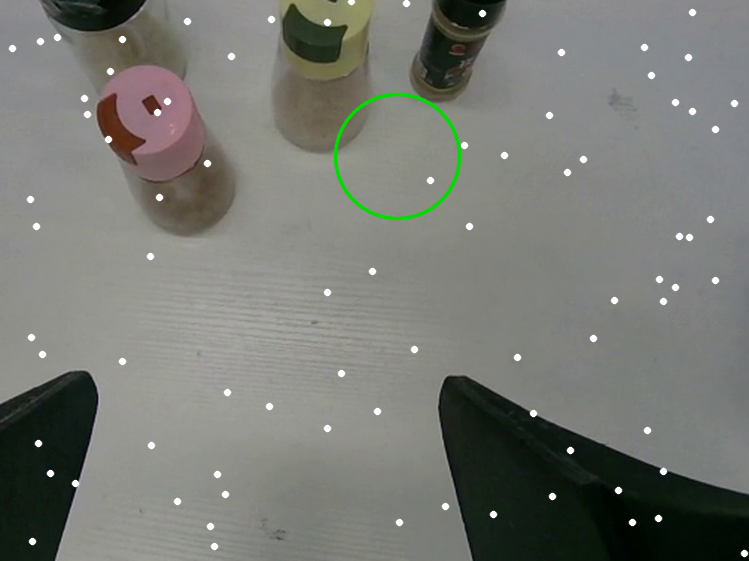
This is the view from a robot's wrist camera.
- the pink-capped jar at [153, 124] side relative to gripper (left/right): left
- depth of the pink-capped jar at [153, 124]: 27cm
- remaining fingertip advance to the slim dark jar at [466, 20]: 23cm
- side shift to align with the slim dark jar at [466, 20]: 10cm to the right
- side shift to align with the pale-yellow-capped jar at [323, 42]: 2cm to the right
